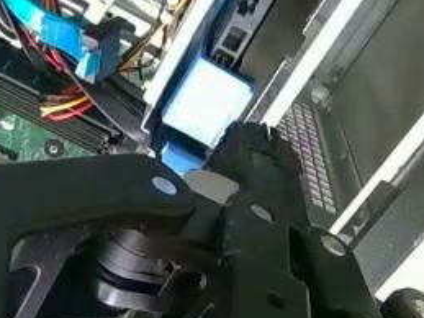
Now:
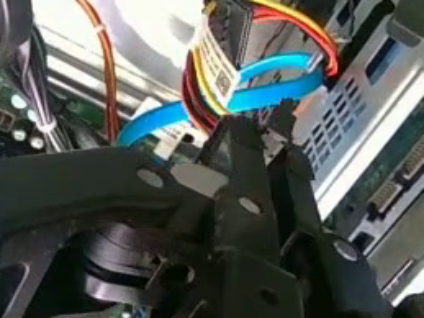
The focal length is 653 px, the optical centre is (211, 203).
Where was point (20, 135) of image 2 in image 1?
out of view
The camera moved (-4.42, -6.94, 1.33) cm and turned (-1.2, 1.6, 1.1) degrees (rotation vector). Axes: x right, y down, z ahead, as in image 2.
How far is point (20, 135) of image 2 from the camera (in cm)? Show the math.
Same point in image 1: out of view, so can't triangulate
Depth by eye ≈ 31.5 cm
